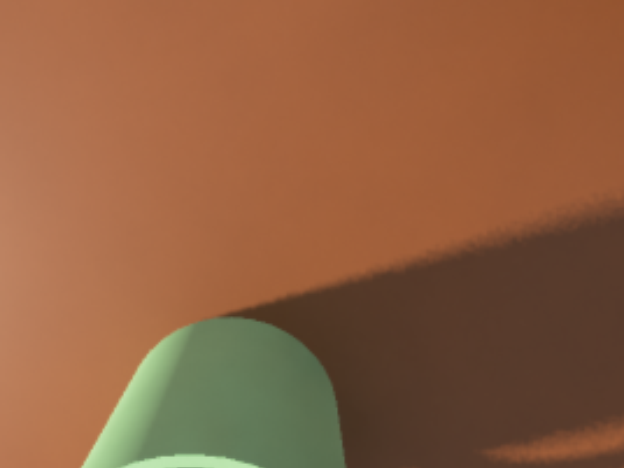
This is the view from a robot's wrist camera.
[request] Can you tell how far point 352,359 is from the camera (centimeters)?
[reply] 21.1 cm
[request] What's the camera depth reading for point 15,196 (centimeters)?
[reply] 19.6 cm
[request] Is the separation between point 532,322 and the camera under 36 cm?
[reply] yes
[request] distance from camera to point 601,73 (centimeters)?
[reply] 19.4 cm
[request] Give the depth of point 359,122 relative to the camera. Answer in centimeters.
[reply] 19.5 cm
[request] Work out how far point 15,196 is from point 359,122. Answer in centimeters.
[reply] 11.1 cm
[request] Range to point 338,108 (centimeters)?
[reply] 19.3 cm
